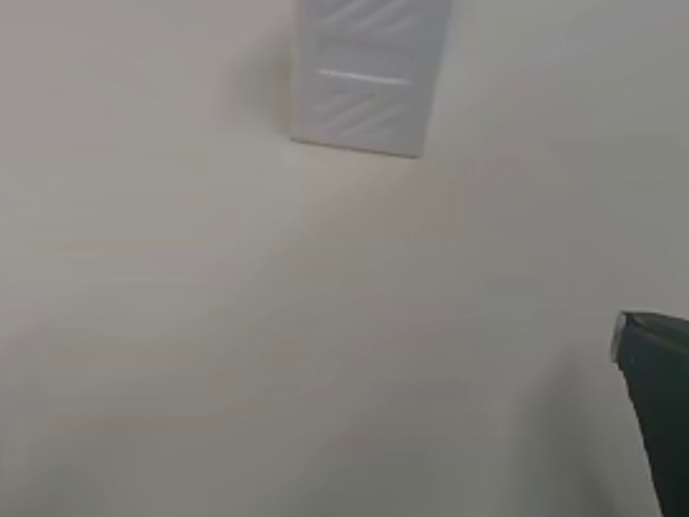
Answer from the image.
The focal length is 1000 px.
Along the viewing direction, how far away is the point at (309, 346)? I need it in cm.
About 12.8 centimeters.
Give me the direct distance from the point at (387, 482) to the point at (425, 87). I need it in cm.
About 5.5 centimeters.
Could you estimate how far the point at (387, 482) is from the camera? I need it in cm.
About 11.8 centimeters.
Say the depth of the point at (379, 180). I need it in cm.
About 14.9 centimeters.
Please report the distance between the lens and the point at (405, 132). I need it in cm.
About 14.8 centimeters.
